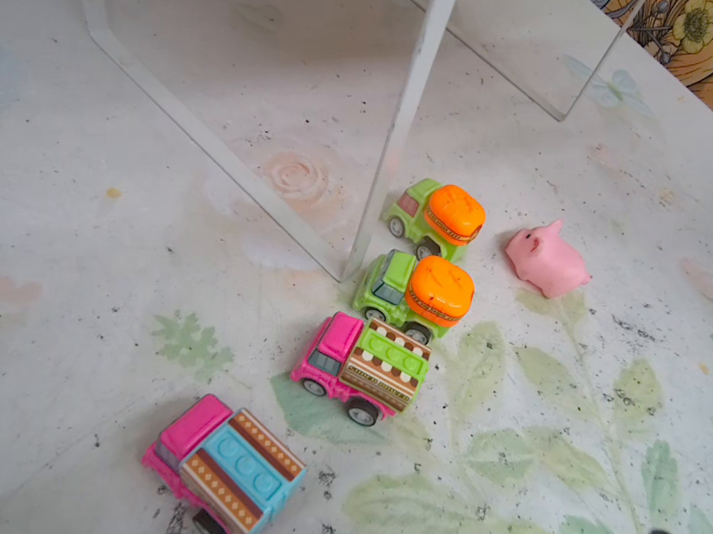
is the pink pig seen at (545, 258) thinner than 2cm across nope
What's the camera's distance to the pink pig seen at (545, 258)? 26.3cm
